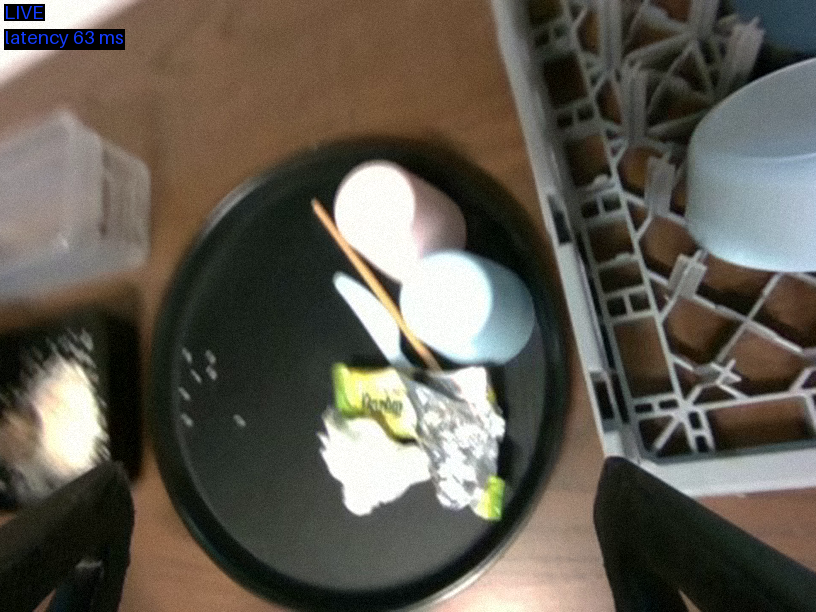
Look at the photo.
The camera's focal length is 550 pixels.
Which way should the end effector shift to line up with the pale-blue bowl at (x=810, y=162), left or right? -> Right.
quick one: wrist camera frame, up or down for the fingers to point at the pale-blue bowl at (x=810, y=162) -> Up.
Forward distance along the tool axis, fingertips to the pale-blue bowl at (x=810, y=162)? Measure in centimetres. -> ~16.4 centimetres.
